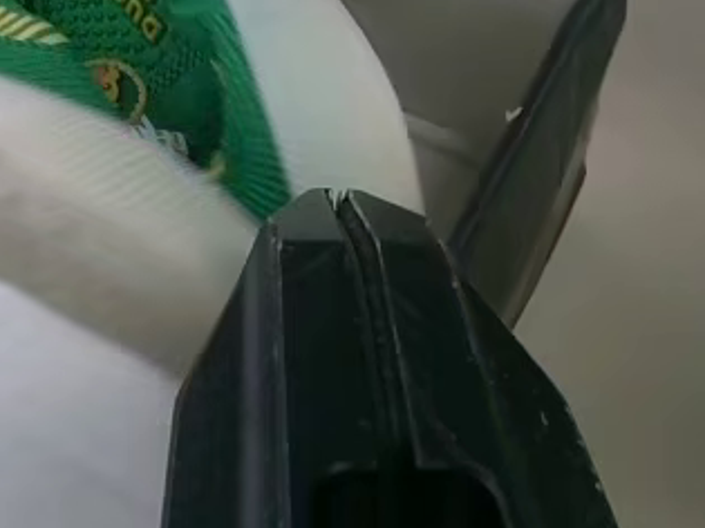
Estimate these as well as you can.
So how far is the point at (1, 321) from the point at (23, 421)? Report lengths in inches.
Roughly 0.5 inches

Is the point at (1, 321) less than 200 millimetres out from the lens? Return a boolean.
True

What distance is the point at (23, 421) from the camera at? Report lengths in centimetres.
Roughly 9.0 centimetres

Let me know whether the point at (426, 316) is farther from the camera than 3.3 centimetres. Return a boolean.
True

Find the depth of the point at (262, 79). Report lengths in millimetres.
Roughly 125 millimetres

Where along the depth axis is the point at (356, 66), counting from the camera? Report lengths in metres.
Roughly 0.130 metres

